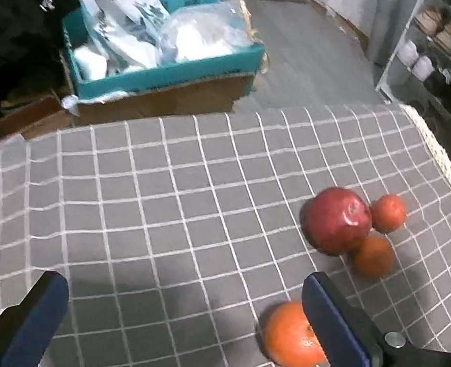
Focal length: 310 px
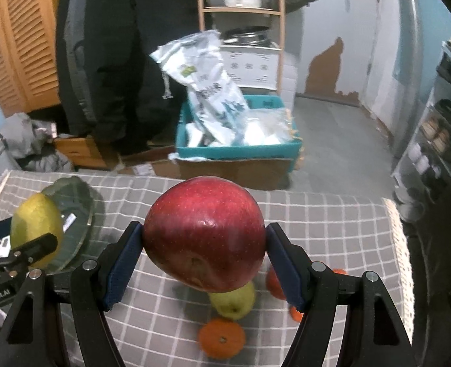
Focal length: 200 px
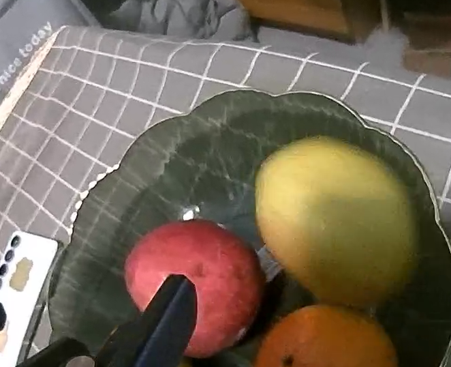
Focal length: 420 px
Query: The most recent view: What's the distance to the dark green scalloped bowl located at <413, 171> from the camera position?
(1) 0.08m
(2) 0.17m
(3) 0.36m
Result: 2
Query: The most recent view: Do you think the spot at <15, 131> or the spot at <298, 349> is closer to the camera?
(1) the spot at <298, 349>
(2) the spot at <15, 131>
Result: 1
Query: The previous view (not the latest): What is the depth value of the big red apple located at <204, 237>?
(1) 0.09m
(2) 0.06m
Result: 1
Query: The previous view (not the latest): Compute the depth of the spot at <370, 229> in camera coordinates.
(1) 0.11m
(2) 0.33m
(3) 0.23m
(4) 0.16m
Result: 2
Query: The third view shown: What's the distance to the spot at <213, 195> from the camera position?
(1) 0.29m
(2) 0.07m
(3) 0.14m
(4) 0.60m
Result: 1
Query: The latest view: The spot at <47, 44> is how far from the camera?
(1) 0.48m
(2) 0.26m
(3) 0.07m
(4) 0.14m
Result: 1
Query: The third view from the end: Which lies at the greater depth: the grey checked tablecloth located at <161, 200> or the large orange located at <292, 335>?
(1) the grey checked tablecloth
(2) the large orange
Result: 1
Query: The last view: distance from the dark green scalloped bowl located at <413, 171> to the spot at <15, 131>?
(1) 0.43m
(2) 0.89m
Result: 1
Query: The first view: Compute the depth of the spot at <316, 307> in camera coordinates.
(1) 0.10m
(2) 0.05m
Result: 1
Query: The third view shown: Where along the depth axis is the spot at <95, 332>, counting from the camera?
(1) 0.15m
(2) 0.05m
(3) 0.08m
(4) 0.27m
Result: 4
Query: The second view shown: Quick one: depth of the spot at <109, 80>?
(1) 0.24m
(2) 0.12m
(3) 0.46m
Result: 3
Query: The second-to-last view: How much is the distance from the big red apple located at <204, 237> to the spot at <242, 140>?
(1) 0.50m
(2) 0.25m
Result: 1
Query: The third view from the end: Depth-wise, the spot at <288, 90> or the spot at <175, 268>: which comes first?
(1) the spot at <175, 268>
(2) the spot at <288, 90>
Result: 1
